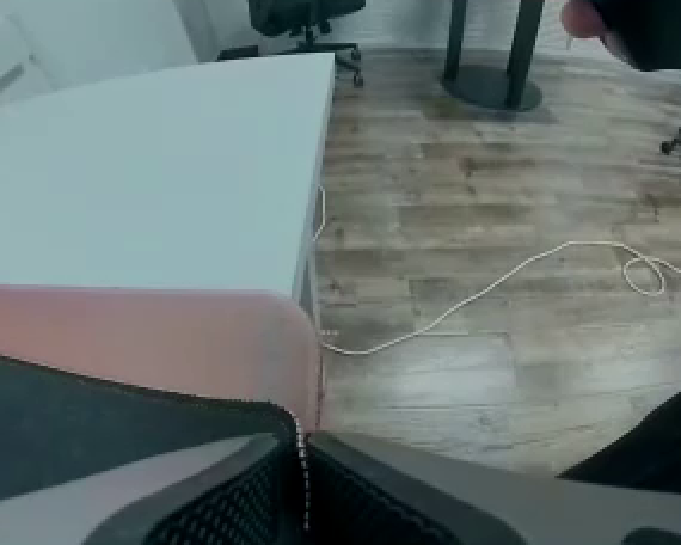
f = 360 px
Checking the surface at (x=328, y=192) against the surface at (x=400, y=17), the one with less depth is the surface at (x=328, y=192).
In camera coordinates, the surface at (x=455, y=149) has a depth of 142.1 centimeters.
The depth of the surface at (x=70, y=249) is 17.8 centimeters.
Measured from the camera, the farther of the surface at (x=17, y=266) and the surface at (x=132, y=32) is the surface at (x=132, y=32).
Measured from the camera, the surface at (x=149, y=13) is 114.9 centimeters away.
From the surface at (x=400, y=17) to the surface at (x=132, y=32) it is 157.3 centimeters.
